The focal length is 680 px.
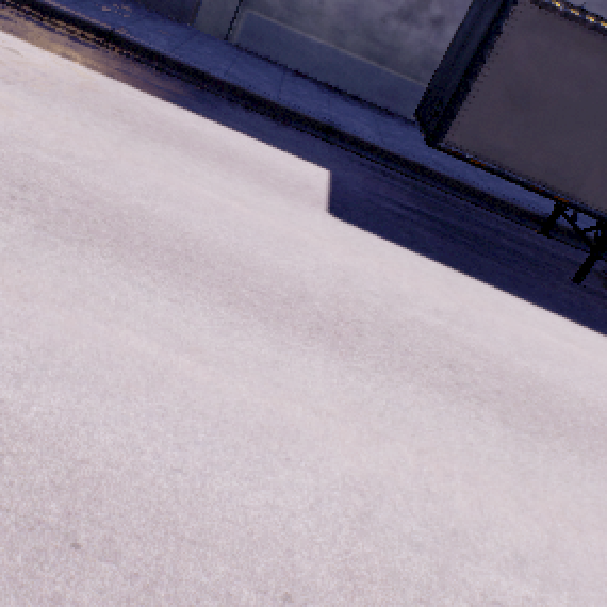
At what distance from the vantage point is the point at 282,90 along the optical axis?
15.1 metres

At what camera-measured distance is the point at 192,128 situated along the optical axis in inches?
430

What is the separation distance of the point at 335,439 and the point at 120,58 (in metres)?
9.92

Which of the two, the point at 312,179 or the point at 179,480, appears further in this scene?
the point at 312,179

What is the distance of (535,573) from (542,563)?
0.17 metres

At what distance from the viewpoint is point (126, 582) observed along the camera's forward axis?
12.8ft

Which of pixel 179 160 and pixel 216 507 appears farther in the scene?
pixel 179 160

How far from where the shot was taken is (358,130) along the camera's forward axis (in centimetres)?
1475

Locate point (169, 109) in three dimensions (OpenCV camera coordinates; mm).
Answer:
(-2347, -3378, 11257)

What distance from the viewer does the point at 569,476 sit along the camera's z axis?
23.0 feet

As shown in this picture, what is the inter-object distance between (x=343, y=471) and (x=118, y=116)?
6.80 metres

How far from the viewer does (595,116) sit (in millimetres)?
11166

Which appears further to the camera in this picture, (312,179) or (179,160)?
(312,179)

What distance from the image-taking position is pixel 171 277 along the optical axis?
672cm

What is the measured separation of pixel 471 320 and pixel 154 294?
14.9 ft

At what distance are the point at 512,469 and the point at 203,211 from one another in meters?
4.38

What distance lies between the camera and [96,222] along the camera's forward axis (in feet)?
22.8

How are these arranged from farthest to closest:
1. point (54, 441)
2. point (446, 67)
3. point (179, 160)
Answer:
1. point (446, 67)
2. point (179, 160)
3. point (54, 441)

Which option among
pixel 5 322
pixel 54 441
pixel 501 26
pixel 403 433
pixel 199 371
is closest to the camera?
pixel 54 441

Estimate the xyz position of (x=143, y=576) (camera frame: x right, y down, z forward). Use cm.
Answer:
(-92, 149, 398)

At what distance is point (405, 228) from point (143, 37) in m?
7.37

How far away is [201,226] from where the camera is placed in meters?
7.97

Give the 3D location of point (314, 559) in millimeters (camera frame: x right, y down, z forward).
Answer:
(31, 1589, 4683)
